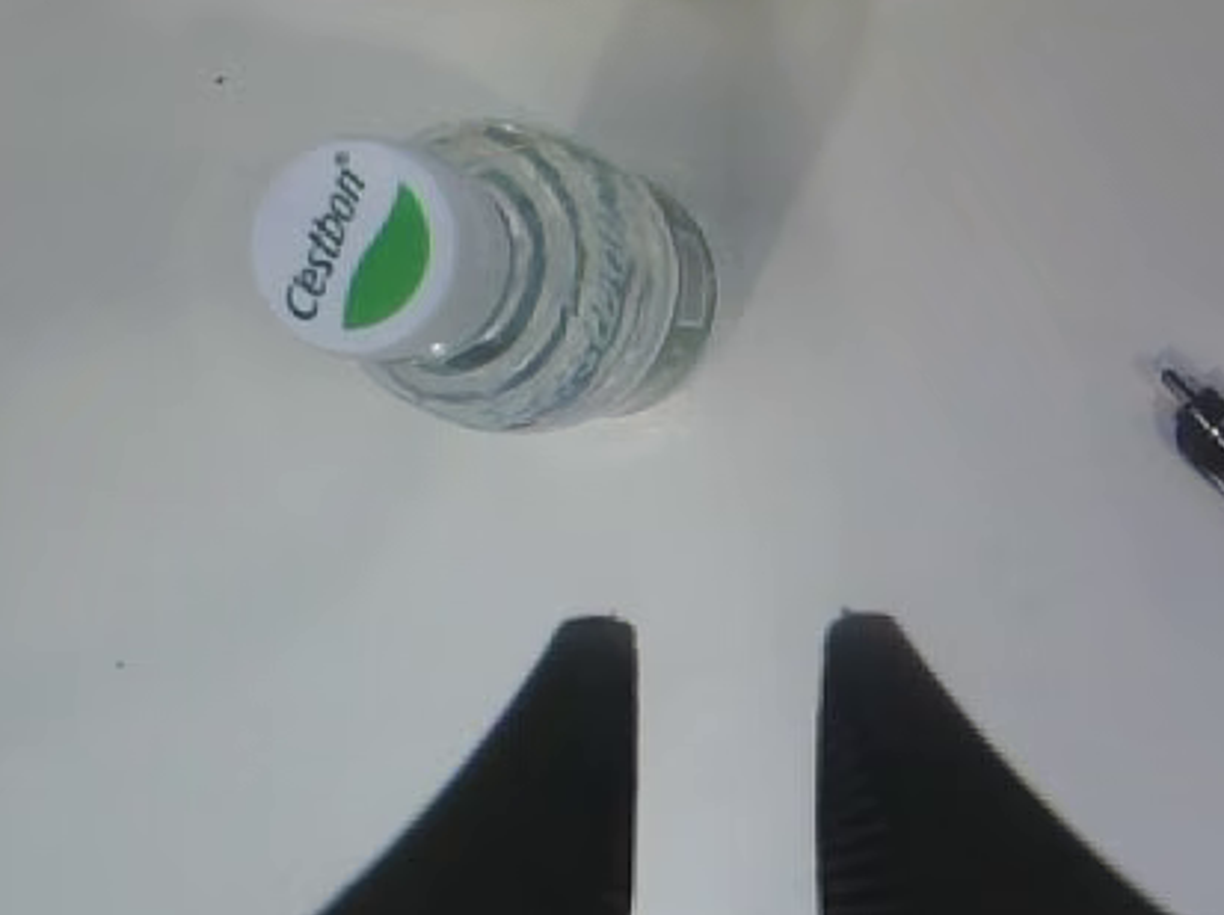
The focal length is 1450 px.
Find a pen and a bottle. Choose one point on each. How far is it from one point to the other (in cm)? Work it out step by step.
Pen: at (1219, 439), depth ≈ 34.8 cm
Bottle: at (514, 282), depth ≈ 22.3 cm
Offset in the image plane ≈ 15.6 cm
Depth offset = 34.8 - 22.3 = 12.5 cm
Distance = √(offset in the image plane² + depth offset²) = √(15.6² + 12.5²) = 20.0 cm
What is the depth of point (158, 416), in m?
0.40
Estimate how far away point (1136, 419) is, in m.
0.36
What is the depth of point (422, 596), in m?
0.39
